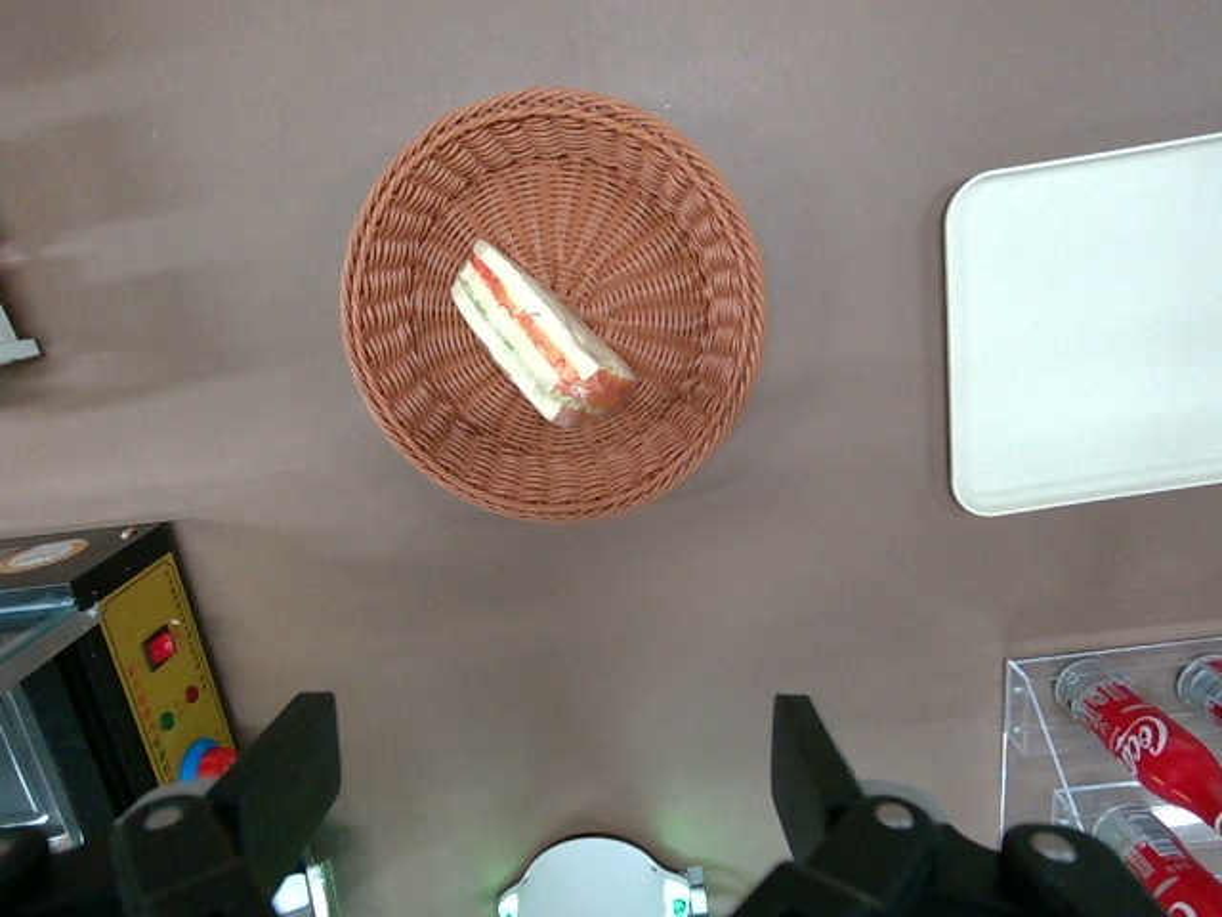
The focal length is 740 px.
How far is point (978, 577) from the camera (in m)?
0.627
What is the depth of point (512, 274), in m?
0.492
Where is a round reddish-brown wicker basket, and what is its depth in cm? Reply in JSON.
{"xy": [411, 383], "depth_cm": 55.4}
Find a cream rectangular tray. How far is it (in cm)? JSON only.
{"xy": [1089, 325], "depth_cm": 56.1}
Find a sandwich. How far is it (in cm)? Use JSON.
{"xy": [539, 335], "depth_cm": 46.8}
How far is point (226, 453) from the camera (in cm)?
59.8
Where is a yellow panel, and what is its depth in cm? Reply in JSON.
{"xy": [163, 660], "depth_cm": 58.1}
